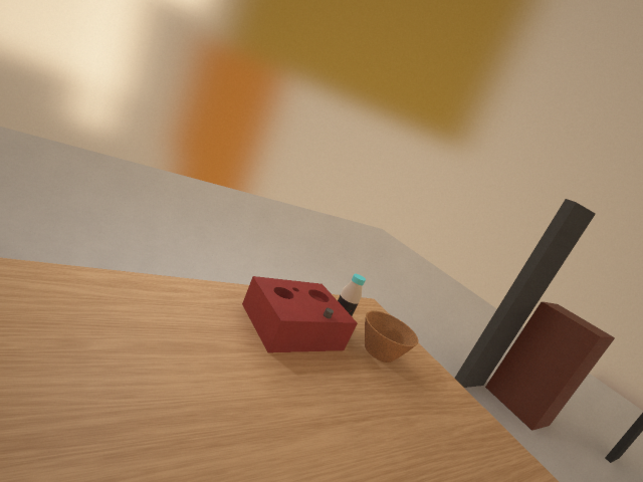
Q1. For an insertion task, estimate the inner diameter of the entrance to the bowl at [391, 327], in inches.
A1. 4.8

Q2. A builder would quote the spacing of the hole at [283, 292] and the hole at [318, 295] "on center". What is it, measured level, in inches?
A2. 3.6

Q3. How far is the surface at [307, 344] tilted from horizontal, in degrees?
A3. 90

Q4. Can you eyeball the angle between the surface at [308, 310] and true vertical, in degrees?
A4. 90

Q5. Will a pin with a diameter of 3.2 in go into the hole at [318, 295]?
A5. no

